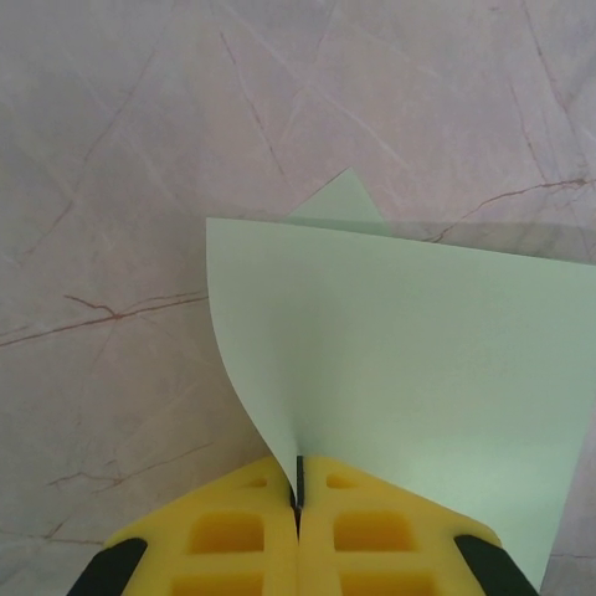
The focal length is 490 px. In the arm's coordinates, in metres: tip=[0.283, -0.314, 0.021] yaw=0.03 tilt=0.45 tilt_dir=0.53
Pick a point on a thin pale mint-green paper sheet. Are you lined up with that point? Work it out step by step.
Thin pale mint-green paper sheet: pixel (435, 366)
Spot straight below the gripper: (294, 477)
Gap right in the picture ≈ 0.031 m
Gap up in the picture ≈ 0.019 m
Picture right, in the arm's axes = (cos(yaw), sin(yaw)) = (cos(0.03), sin(0.03)) = (1.000, 0.030)
Picture up, in the arm's axes = (-sin(yaw), cos(yaw)) = (-0.030, 1.000)
Move = gap right × picture right + gap up × picture up = 0.031 × (1.000, 0.030) + 0.019 × (-0.030, 1.000) = (0.030, 0.020) m
New position = tip + move = (0.283, -0.314) + (0.030, 0.020) = (0.313, -0.294) m
Length of the move = √(0.030² + 0.020²) = 0.036 m
Lined up (within 0.02 m)? 0.036 ≥ 0.02, so no
